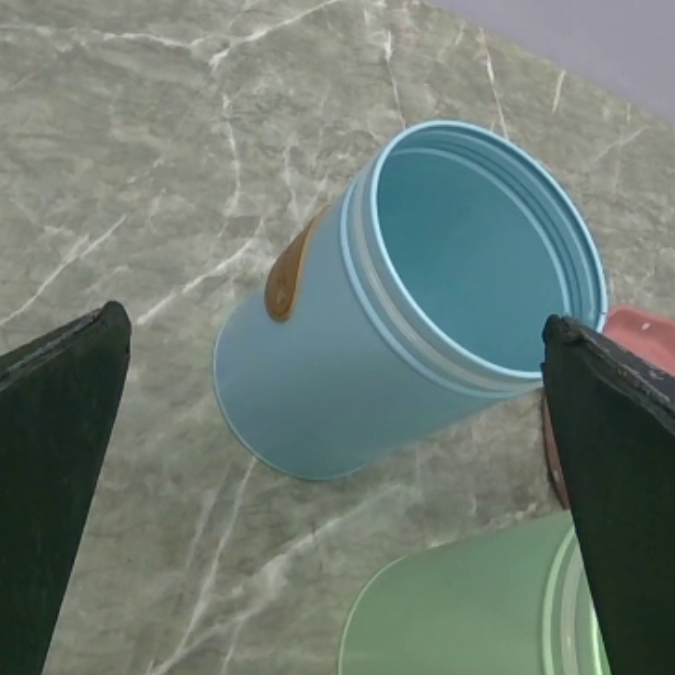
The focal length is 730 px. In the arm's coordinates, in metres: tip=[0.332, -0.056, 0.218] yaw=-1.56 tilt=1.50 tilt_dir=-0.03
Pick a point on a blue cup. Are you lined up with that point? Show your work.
Blue cup: at (395, 320)
Going straight down, the gripper lands at: (96, 528)
Error right in the image ≈ 0.052 m
Error up in the image ≈ 0.044 m
Image right, in the arm's axes = (cos(yaw), sin(yaw)) = (cos(-1.56), sin(-1.56)) = (0.011, -1.000)
Image up, in the arm's axes = (-sin(yaw), cos(yaw)) = (1.000, 0.011)
Move = error right × image right + error up × image up = 0.052 × (0.011, -1.000) + 0.044 × (1.000, 0.011) = (0.045, -0.052) m
Target = tip + move = (0.332, -0.056) + (0.045, -0.052) = (0.377, -0.108) m
Length of the move = √(0.045² + (-0.052)²) = 0.069 m
Lined up (within 0.02 m)? 0.069 ≥ 0.02, so no
